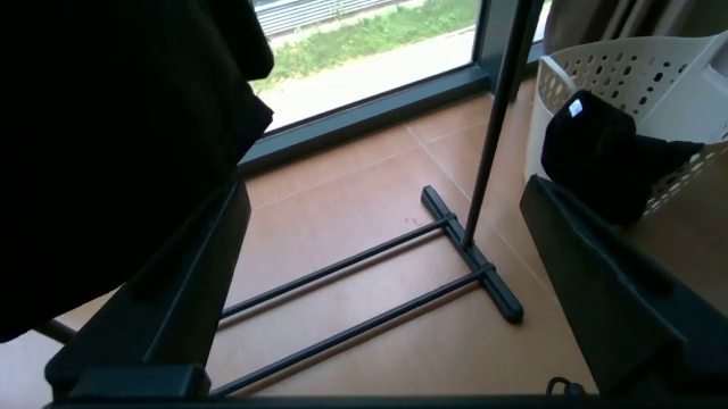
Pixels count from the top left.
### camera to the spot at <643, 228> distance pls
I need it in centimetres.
86.9 cm.

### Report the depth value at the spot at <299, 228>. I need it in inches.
38.6 in.

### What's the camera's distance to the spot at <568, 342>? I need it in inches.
28.6 in.

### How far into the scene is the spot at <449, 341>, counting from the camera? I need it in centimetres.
75.0 cm.

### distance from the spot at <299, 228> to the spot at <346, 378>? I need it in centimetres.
40.3 cm.

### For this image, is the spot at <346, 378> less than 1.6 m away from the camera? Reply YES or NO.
YES.

